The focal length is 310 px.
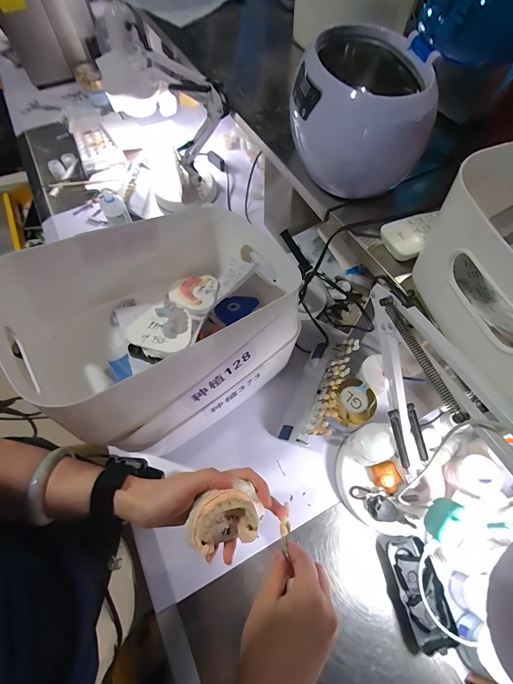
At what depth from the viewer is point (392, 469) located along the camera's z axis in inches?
16.45

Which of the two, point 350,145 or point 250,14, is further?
point 250,14

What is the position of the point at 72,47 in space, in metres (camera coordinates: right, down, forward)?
(-0.637, -1.021, 1.088)

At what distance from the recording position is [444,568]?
0.407 m

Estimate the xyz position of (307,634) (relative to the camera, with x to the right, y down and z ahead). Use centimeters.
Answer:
(3.7, 21.3, 22.9)

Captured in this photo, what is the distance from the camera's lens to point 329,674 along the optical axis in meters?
0.368

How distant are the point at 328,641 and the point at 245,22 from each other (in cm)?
113.0

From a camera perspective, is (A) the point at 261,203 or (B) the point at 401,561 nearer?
(B) the point at 401,561

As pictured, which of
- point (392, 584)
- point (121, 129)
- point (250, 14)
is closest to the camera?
point (392, 584)

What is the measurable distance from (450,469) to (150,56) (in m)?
0.898

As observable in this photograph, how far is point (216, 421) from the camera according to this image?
0.491 m

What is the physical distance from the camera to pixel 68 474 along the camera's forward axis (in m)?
0.297

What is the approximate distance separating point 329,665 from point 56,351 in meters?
0.497

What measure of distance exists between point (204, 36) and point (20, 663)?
42.64 inches

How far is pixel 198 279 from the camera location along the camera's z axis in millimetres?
485

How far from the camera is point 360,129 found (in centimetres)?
33.5

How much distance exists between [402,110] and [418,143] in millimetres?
48

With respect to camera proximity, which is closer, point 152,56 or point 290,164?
point 290,164

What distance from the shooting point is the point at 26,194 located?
1059 millimetres

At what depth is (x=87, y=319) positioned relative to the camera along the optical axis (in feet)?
1.412

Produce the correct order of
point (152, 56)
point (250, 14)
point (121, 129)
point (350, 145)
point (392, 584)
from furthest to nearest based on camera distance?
point (121, 129) > point (250, 14) > point (152, 56) > point (392, 584) > point (350, 145)

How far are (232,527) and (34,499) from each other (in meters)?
0.182

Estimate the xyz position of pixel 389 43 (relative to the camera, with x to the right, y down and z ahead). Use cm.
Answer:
(15.0, -33.6, 35.2)
